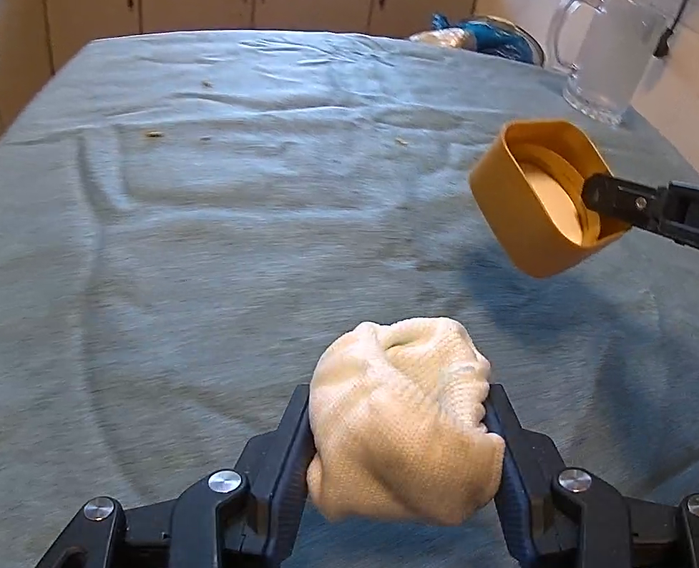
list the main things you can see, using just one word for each cloth, container, mug, tablecloth, grippers, cabinets
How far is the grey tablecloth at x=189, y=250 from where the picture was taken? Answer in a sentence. The grey tablecloth at x=189, y=250 is at a depth of 20.9 cm.
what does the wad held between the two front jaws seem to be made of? soft woven fabric
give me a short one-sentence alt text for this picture a robot gripper holds a bunched-up cream cloth over a blue-grey covered surface while another holds a yellow container.
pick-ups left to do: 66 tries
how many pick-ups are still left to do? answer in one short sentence there are 66 tries left to do.
